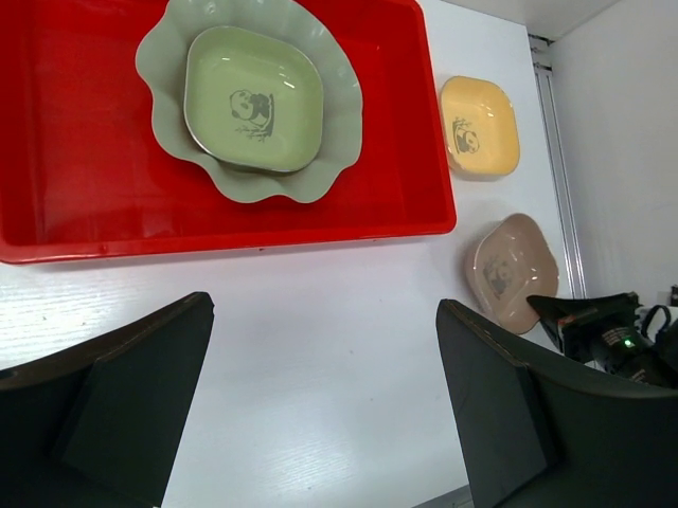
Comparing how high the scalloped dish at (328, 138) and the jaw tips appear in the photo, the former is higher.
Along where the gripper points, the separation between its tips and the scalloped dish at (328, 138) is 311 mm.
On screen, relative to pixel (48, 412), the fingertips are higher.
